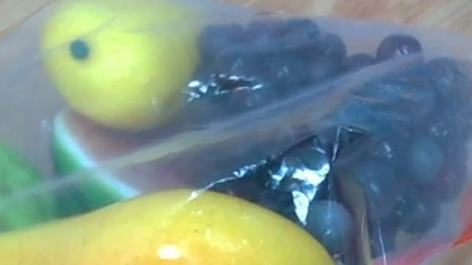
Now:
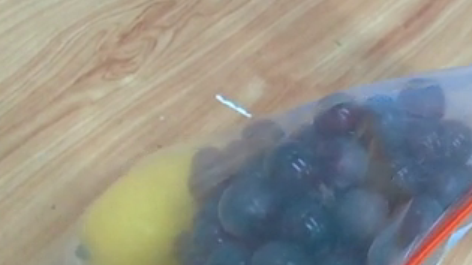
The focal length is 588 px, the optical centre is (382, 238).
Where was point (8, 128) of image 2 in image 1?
hidden
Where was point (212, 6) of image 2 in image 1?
out of view
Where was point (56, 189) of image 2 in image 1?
hidden
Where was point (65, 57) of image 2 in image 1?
out of view
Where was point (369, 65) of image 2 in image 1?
out of view
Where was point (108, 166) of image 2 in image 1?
hidden
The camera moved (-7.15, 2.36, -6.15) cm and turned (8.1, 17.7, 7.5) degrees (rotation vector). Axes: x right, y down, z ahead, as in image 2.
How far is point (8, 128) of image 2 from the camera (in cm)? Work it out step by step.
Match in image 1: hidden, so can't triangulate
Depth by eye ≈ 32.7 cm
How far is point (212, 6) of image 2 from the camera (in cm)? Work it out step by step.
Match in image 1: out of view, so can't triangulate
Depth by eye ≈ 41.5 cm
